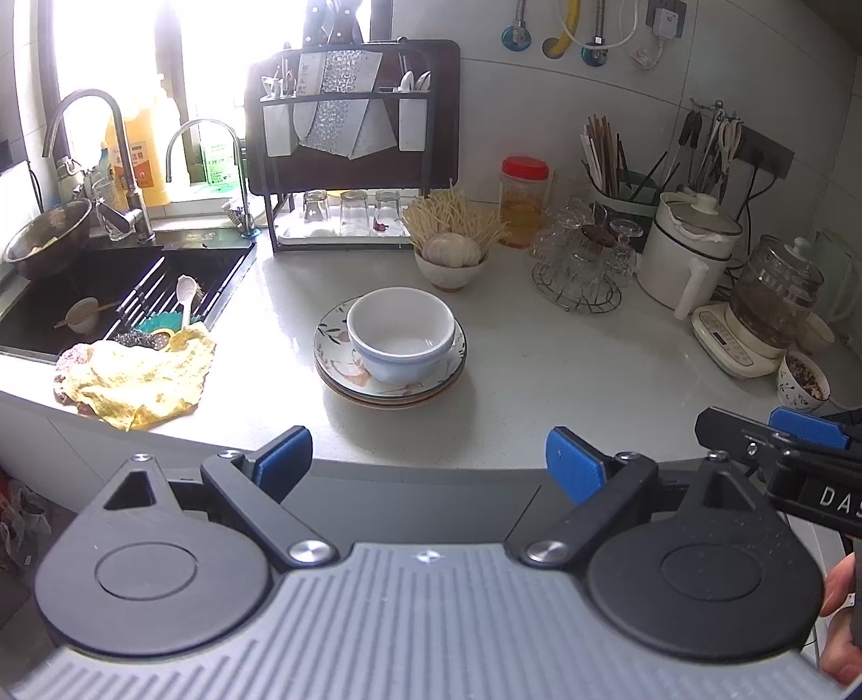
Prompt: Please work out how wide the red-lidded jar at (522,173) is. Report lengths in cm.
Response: Around 8.6 cm across.

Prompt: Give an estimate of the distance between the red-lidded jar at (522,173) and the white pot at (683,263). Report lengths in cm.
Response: That's roughly 34.0 cm.

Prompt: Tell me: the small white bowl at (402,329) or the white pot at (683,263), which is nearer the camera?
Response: That's the small white bowl.

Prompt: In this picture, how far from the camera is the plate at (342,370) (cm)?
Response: 46.5 cm from the camera.

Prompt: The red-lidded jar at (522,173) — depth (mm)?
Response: The camera is 697 mm from the red-lidded jar at (522,173).

